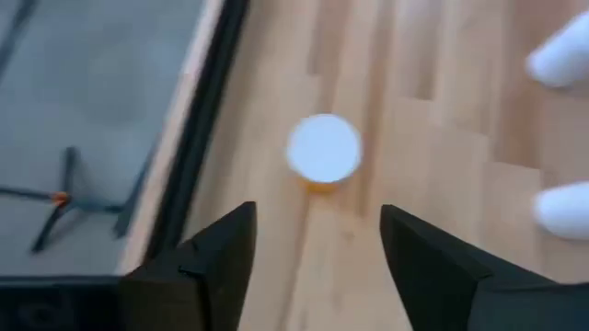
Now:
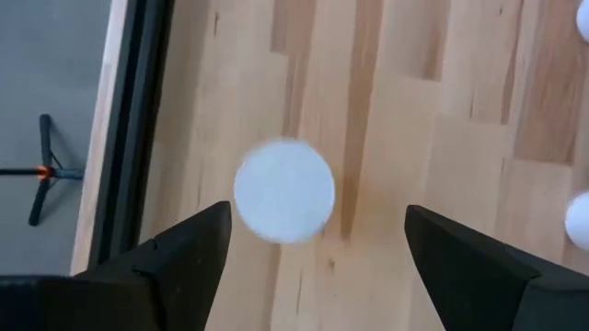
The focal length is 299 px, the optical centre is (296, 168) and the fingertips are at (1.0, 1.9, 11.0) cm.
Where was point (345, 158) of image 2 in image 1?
[361, 164]
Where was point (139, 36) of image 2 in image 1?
[214, 56]
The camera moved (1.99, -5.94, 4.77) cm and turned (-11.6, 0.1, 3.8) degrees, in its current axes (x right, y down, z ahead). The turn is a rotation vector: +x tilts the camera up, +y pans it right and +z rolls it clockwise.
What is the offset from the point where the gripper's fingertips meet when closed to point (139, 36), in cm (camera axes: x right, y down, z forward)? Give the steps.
Match in image 1: (214, 56)
Lens distortion: small
Without the rotation = (214, 56) rotated by (11.6, -0.1, -3.8) degrees = (195, -13)
Shift in x = 195 - 139 = 56 px
Pixels from centre = 195 - 296 = -101 px
Depth = (focal length · move right - pixels from centre · move ahead) / shift = (299 · 1.99 - (-101) · 4.77) / 56 = (595.01 - (-481.77)) / 56 = 1076.78 / 56 = 19.2 cm
Right of the camera ≈ -10.2 cm
Down from the camera ≈ -8.6 cm
From the fingertips = (right, down, depth) - fingertips = (-10.2, -8.6, 19.2) - (1.0, 1.9, 11.0) = (-11.2, -10.5, 8.2) cm
If I closed now, would that point be between the fingertips? no
